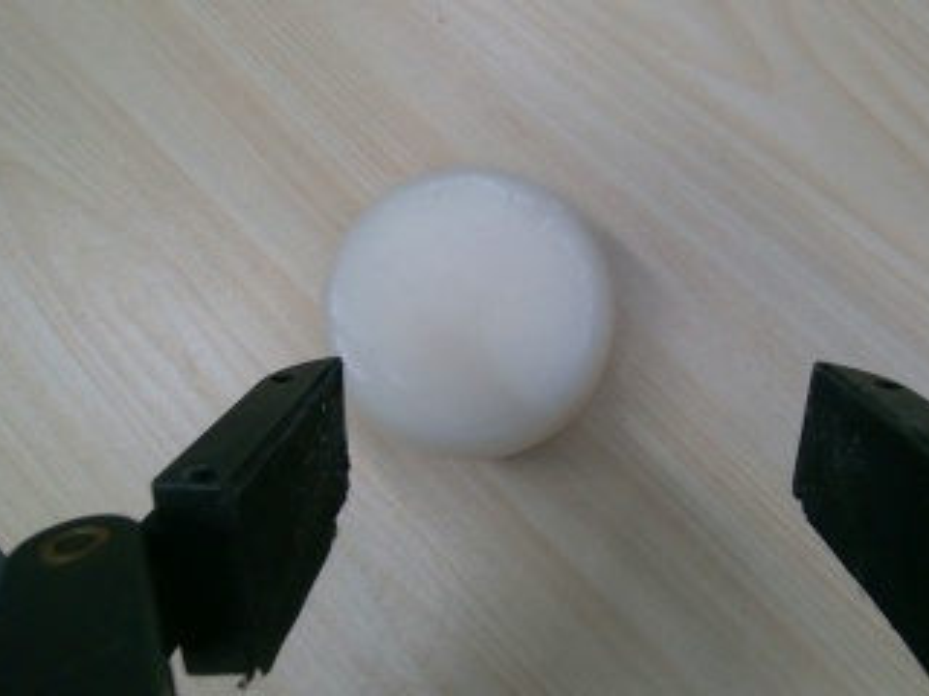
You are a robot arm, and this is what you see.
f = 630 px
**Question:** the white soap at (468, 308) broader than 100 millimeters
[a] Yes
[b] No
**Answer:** b

